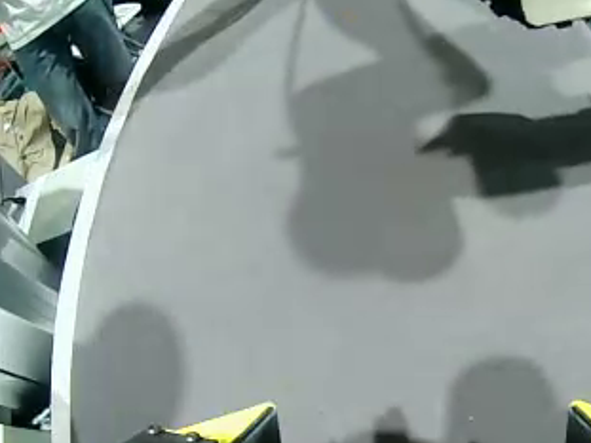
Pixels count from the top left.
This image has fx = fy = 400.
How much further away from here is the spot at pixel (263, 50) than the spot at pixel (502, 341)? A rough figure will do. 25 cm
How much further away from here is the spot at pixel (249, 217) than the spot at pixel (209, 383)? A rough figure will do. 6 cm
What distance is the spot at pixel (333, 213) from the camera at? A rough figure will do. 32 cm
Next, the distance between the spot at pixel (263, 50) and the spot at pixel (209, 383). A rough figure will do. 38 cm
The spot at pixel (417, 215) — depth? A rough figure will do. 30 cm
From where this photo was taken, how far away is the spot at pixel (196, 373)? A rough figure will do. 29 cm
